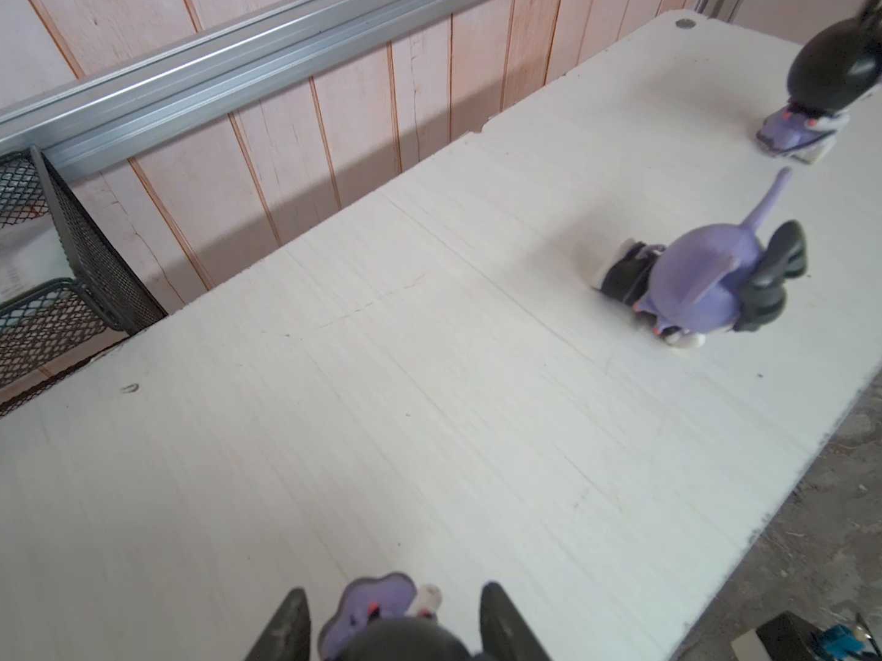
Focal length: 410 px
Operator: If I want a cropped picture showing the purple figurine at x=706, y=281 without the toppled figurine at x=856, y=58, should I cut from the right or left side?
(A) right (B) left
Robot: (A)
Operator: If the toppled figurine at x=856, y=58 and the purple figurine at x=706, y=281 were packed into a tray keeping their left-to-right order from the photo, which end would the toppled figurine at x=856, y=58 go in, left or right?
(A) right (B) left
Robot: (A)
